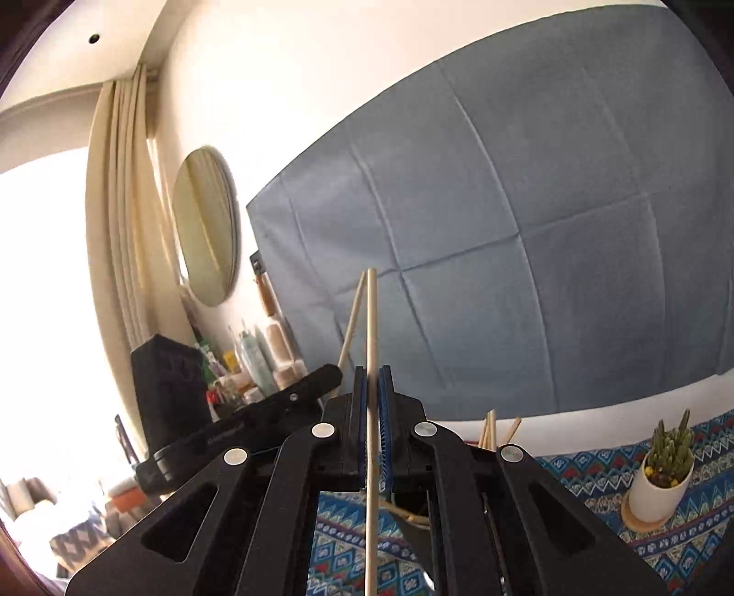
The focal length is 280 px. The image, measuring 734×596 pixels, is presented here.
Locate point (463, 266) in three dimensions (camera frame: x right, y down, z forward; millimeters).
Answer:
(145, -59, 402)

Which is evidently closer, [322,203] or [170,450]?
[170,450]

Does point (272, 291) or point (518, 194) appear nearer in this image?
point (518, 194)

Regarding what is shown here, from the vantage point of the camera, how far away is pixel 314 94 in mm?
452

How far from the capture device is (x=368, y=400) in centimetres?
10.1

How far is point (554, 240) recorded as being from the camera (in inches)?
12.21

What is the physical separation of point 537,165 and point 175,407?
0.465m

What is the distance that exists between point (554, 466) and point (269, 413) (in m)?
0.378

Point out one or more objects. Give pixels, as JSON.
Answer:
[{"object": "patterned blue cloth", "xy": [592, 482]}, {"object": "white pot", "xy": [661, 477]}]

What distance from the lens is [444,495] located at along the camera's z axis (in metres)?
0.054

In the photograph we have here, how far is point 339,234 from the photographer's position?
52.4 centimetres

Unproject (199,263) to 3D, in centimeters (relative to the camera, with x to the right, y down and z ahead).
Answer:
(-63.2, -15.9, 93.2)

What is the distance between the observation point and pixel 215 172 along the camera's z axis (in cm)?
70.3

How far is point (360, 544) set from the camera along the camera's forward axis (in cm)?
28.2

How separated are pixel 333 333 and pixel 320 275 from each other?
0.129 meters

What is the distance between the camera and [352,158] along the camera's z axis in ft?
1.492

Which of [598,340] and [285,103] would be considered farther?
[285,103]

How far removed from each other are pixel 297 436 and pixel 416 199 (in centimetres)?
40.8
